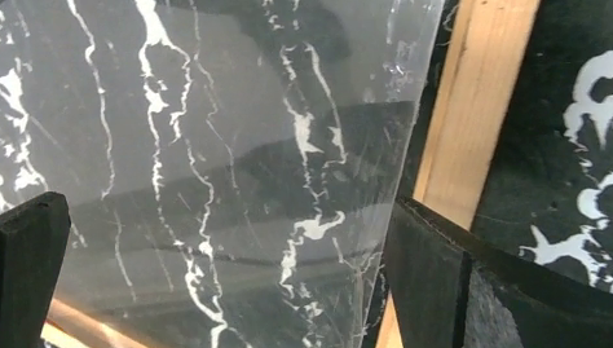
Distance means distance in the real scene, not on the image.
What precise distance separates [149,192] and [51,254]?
0.374 feet

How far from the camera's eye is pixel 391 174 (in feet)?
0.636

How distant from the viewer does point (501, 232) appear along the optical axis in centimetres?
18.8

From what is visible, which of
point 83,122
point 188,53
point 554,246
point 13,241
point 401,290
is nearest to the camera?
point 13,241

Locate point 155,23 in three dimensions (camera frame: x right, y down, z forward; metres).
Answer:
(-0.057, -0.057, 0.205)

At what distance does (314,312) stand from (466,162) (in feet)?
0.329

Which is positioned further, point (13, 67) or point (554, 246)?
point (13, 67)

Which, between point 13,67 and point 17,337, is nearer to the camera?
point 17,337

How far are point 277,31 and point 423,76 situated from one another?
50 mm

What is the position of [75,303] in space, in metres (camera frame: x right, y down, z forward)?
(-0.132, 0.074, 0.312)

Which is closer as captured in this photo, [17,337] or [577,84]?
[17,337]

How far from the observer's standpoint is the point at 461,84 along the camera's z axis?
0.161 meters

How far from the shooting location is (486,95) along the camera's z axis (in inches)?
6.29

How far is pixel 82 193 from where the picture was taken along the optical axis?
0.877ft

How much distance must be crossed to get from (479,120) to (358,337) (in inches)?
4.36

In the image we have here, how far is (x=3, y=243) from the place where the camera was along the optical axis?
106 millimetres

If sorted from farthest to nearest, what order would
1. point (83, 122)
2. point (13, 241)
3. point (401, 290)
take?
point (83, 122), point (401, 290), point (13, 241)

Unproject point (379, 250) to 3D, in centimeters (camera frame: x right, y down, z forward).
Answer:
(2.6, 2.8, 21.0)

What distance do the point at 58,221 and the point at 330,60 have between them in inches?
3.84

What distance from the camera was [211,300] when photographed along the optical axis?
0.262 meters

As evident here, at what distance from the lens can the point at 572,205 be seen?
0.175 metres

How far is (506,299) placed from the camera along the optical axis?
0.085 meters

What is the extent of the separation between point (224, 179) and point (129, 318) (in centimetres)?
12.1
